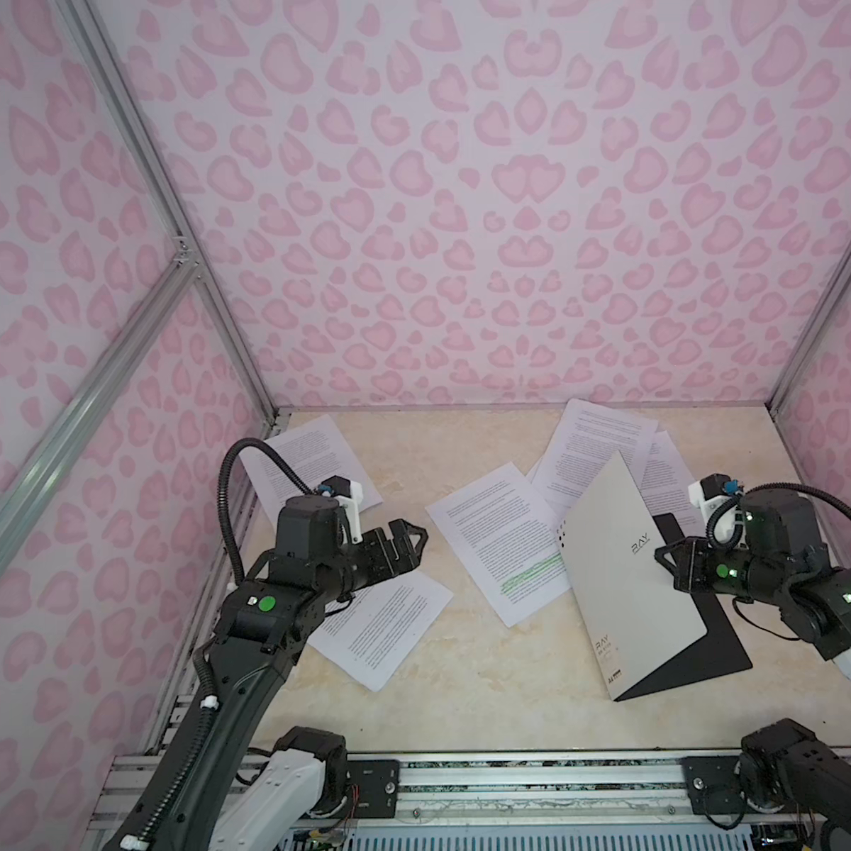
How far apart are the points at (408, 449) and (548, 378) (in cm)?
35.5
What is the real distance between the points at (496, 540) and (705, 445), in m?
0.52
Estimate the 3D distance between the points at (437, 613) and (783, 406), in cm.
92.6
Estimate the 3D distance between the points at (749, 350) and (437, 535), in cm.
78.0
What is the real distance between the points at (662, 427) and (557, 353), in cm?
29.1
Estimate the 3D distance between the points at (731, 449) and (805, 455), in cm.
17.4
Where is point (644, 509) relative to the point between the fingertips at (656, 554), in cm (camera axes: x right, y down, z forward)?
-0.9, -5.9, 2.8
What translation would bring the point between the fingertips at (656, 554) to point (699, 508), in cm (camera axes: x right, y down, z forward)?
3.2, -7.2, -7.2
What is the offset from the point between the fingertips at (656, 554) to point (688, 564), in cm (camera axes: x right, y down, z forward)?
0.5, -0.8, -10.8
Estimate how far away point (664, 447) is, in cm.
115.9
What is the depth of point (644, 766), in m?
0.78
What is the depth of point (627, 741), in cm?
80.0
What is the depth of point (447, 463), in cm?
113.7
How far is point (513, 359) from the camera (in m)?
1.17
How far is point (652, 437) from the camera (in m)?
1.18
